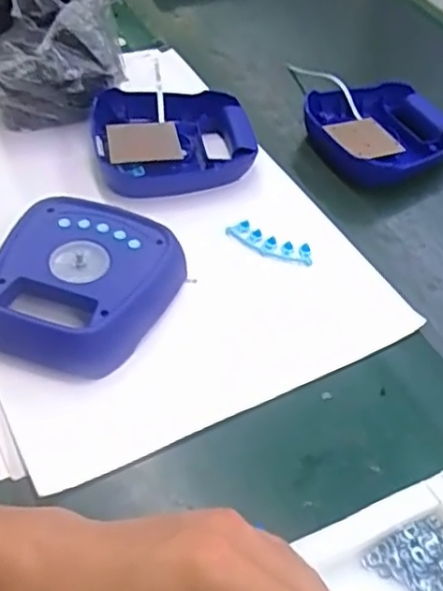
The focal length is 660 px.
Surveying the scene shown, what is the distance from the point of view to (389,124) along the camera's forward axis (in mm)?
836

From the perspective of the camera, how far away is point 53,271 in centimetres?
59.5

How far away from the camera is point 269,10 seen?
1.174 meters

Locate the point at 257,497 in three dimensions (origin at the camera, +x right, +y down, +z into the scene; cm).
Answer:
(2.8, 15.3, 50.4)

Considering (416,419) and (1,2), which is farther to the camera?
(1,2)

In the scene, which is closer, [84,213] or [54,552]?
[54,552]

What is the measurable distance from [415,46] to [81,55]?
0.537m

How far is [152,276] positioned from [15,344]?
0.417 ft

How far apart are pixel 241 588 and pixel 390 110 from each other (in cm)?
67.8

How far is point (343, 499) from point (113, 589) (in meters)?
0.247

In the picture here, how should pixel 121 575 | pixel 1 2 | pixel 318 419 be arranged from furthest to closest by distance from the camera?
pixel 1 2, pixel 318 419, pixel 121 575

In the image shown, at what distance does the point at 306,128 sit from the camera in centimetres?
82.3

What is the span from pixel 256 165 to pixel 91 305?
0.873 feet

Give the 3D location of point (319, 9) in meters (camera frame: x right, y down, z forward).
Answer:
(0.185, -0.535, 1.211)

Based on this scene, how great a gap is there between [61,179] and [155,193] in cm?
13.2

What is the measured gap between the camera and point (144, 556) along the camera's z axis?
0.316 m

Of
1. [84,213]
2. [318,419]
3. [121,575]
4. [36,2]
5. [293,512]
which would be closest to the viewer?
[121,575]

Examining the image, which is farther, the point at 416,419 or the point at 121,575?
the point at 416,419

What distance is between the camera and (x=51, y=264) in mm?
595

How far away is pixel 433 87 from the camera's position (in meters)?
0.916

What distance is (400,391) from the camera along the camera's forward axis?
0.573 m

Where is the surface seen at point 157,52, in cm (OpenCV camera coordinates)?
(-8.8, -33.9, 92.0)

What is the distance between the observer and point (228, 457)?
1.714 feet
